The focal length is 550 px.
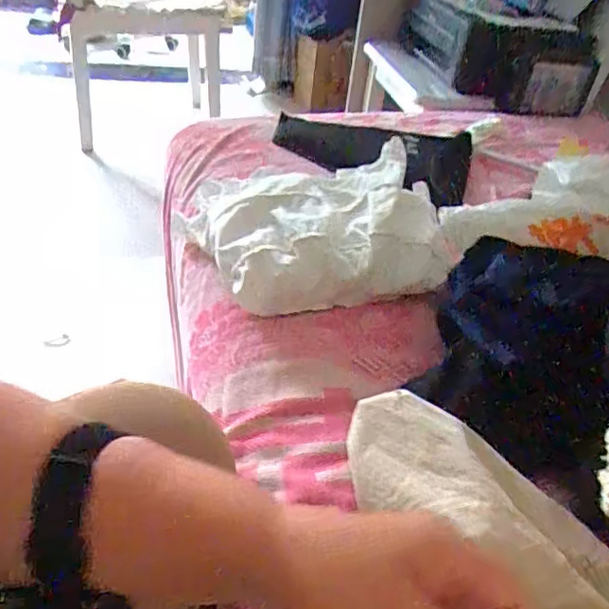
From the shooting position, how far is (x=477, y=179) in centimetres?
85.9

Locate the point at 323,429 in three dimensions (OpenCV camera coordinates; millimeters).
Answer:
(17, 109, 479)

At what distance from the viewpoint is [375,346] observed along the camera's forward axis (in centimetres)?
55.7

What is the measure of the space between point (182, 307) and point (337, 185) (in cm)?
24.6

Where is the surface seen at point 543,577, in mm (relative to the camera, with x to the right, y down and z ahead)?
(139, 159, 321)

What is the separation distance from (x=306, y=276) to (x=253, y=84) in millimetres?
1860

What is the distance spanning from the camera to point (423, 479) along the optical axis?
361mm

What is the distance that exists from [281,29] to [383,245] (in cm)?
153.5

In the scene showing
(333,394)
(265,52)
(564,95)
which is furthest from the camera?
(265,52)

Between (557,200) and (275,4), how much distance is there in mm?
1504

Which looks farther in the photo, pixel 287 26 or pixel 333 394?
pixel 287 26

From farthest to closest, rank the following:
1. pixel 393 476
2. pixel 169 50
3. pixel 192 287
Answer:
pixel 169 50 > pixel 192 287 > pixel 393 476

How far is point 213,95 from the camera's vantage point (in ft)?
7.65

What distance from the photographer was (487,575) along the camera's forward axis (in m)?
0.24

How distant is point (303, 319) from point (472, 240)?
198 mm

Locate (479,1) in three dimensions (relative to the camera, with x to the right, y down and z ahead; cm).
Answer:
(37.4, -64.6, 117.6)

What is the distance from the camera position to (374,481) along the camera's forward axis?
1.214ft

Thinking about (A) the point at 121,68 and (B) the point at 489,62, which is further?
(A) the point at 121,68

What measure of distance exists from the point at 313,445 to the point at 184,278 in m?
0.31

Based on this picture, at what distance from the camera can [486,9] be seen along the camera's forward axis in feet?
3.96

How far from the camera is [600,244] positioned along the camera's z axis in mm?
560

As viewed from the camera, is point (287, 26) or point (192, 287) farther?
point (287, 26)

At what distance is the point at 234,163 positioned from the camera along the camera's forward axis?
844mm
